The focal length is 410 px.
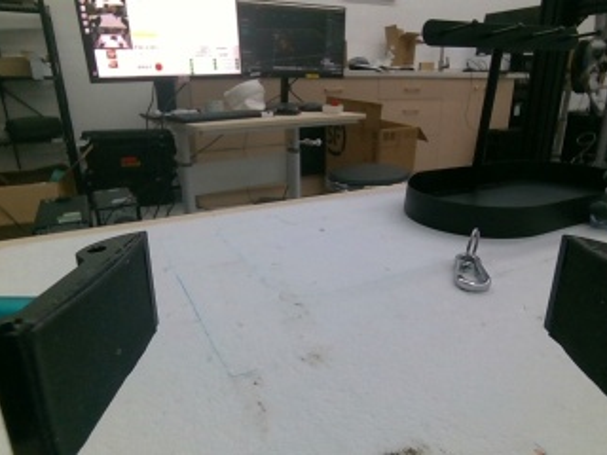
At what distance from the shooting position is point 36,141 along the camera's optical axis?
2515 mm

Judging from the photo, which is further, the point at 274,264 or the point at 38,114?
the point at 38,114

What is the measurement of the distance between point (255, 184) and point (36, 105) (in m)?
1.696

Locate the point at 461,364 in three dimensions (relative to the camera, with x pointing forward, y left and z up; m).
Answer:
(0.209, -0.081, -0.071)

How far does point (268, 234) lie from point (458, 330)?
0.681 feet

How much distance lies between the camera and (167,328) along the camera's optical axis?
0.246 meters

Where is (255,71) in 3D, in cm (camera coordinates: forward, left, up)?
(188.5, 22.0, 71.7)

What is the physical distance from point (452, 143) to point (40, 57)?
2.772 m

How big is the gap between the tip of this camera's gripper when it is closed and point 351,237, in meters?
0.270

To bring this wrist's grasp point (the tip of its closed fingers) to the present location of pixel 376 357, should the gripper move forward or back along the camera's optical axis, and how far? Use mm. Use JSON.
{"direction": "forward", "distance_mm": 103}

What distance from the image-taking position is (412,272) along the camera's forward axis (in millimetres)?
310

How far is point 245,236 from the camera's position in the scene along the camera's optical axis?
38.9cm

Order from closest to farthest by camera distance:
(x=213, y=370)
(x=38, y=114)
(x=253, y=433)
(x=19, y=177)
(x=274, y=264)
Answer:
(x=253, y=433) < (x=213, y=370) < (x=274, y=264) < (x=19, y=177) < (x=38, y=114)

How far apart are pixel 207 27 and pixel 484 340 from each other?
174.9 centimetres

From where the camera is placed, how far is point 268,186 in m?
2.310

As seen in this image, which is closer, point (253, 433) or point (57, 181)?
point (253, 433)

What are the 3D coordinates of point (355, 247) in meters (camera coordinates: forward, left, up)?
(0.361, -0.046, -0.017)

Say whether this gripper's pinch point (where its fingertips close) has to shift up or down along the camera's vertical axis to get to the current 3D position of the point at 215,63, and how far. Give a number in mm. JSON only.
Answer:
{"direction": "up", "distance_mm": 697}

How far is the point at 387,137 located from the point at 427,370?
7.044 ft

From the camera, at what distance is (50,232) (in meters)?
1.355

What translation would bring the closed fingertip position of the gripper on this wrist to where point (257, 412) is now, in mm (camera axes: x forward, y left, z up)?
(69, 32, -75)

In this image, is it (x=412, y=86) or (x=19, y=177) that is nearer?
(x=19, y=177)

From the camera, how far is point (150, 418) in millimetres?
180

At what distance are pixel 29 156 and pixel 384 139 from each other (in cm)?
224.9

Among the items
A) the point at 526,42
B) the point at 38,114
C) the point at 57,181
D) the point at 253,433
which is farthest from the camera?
the point at 38,114

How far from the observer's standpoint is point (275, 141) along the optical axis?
2283mm

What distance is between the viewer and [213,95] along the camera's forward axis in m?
1.972
